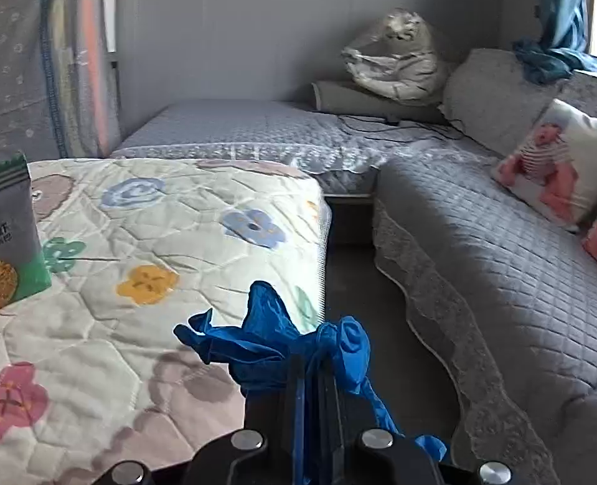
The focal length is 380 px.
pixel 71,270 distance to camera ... 0.38m
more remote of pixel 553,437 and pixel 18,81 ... pixel 18,81
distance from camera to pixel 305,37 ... 1.92m
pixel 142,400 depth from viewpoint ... 0.24m
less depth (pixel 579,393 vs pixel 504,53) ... pixel 579,393
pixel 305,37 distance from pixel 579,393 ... 2.07m
